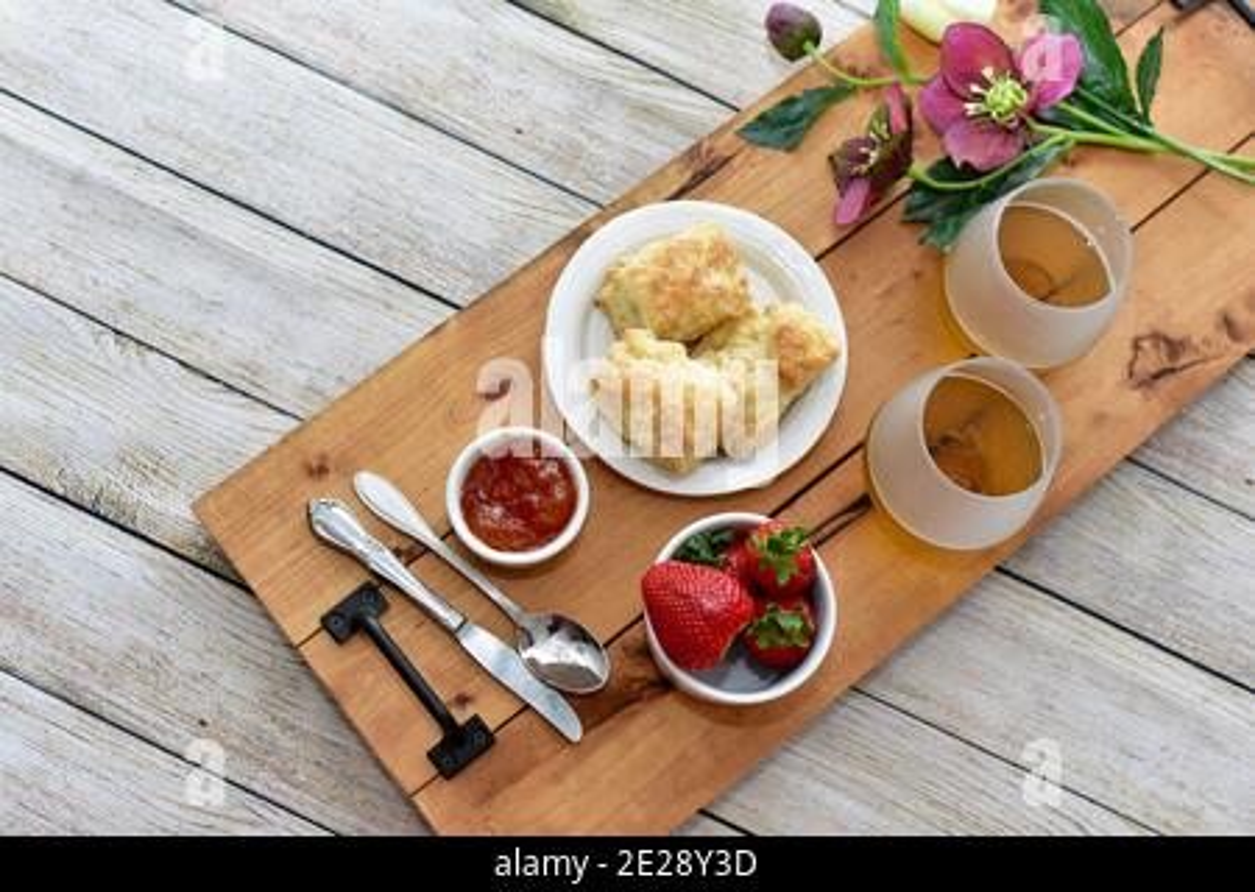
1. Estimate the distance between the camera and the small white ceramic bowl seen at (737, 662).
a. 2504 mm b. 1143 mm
b.
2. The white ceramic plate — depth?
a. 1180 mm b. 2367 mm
a.
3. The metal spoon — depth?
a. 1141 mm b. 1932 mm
a.
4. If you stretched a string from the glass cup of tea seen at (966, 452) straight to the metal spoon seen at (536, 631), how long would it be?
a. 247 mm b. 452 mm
a.
